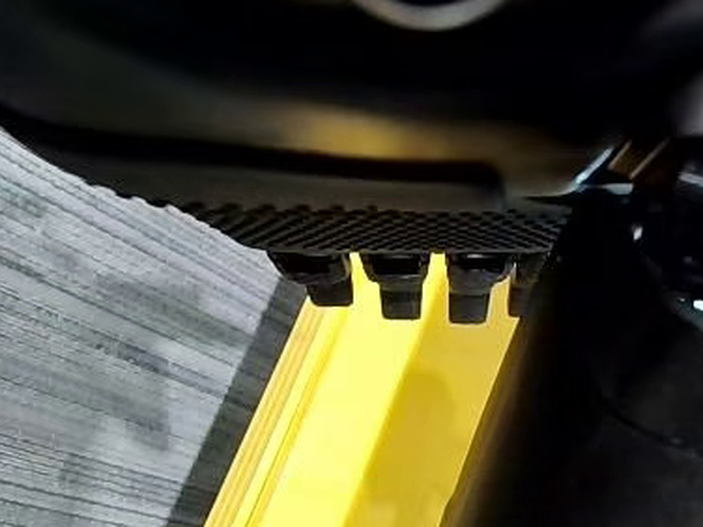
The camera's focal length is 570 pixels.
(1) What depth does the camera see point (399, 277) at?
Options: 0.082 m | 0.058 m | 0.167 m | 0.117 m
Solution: 0.167 m
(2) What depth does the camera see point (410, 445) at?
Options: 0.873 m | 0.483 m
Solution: 0.483 m
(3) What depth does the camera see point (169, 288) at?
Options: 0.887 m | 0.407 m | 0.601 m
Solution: 0.601 m
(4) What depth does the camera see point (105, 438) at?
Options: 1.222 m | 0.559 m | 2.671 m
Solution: 0.559 m
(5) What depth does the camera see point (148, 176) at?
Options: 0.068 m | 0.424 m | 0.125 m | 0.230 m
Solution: 0.068 m
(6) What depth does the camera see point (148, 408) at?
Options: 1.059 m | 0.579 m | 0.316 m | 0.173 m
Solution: 0.579 m
